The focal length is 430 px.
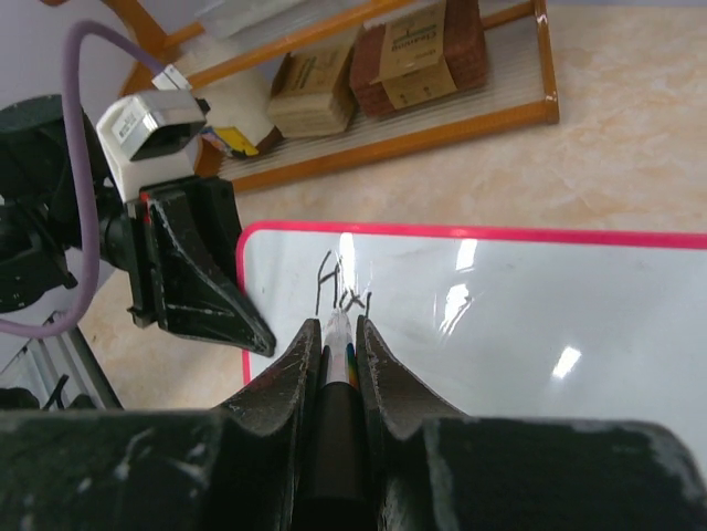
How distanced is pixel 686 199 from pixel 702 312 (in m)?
0.243

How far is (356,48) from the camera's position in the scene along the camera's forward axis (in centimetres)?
52.7

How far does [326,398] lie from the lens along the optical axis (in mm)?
94

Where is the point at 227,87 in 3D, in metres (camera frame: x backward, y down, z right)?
(-0.525, -0.221, -0.154)

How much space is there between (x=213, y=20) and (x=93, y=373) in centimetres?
47.9

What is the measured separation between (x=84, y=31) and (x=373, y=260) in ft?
0.633

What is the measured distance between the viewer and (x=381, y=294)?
0.238 metres

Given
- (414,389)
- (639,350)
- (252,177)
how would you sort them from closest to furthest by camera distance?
1. (414,389)
2. (639,350)
3. (252,177)

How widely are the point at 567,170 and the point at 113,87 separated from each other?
61.4cm

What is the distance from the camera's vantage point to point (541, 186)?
41.1cm

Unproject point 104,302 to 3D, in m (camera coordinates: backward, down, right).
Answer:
(-0.653, 0.051, -0.379)

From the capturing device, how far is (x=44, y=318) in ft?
2.281

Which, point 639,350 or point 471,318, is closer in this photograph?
point 639,350

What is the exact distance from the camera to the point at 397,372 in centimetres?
9.5

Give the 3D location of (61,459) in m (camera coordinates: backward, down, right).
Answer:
(-0.033, 0.015, -0.022)

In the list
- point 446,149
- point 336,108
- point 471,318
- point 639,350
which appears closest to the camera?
point 639,350

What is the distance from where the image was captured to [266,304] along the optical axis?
0.948ft

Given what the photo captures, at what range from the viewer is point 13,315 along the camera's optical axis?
662 mm

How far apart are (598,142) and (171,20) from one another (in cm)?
56.1

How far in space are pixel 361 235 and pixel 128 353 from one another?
1.530ft

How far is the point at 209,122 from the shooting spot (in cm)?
55.9

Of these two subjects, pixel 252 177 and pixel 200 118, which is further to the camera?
pixel 252 177

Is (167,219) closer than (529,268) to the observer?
No
